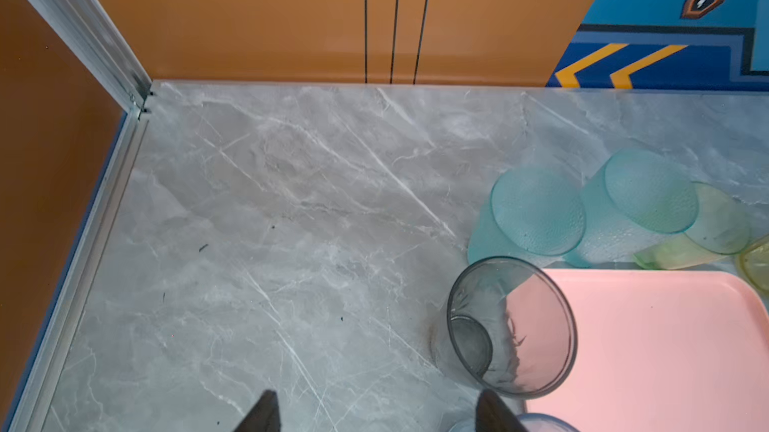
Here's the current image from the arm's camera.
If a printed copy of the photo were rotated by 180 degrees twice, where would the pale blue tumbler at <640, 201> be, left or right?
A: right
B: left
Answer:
A
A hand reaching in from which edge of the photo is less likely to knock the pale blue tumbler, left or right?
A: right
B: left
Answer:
B
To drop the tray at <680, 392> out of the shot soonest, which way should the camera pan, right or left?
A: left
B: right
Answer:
A
